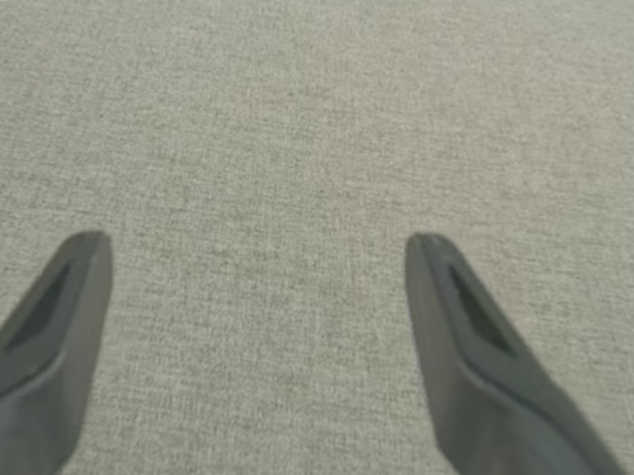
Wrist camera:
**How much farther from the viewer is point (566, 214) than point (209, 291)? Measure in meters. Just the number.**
0.05

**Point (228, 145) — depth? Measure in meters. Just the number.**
0.24

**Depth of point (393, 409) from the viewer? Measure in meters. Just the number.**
0.18

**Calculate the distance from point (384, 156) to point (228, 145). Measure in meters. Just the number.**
0.05

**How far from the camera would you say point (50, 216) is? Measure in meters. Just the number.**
0.20

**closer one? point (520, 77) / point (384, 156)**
point (384, 156)

